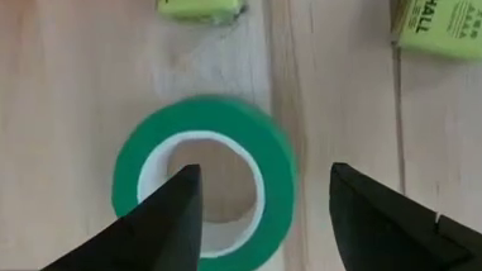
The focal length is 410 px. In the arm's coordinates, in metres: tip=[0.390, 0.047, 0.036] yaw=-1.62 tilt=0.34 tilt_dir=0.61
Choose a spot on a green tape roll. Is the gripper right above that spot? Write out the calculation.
Green tape roll: at (222, 119)
Where the gripper would land: (283, 172)
Offset right in the picture ~ -0.019 m
Offset up in the picture ~ 0.016 m
Picture right, in the arm's axes = (cos(yaw), sin(yaw)) = (cos(-1.62), sin(-1.62)) = (-0.049, -0.999)
Picture up, in the arm's axes = (-sin(yaw), cos(yaw)) = (0.999, -0.049)
Move = offset right * picture right + offset up * picture up = -0.019 * (-0.049, -0.999) + 0.016 * (0.999, -0.049) = (0.017, 0.018) m
Goal = tip + move = (0.390, 0.047) + (0.017, 0.018) = (0.407, 0.065) m
Distance to move = sqrt(0.017**2 + 0.018**2) = 0.025 m
Lined up (within 0.02 m)? 0.025 >= 0.02, so no
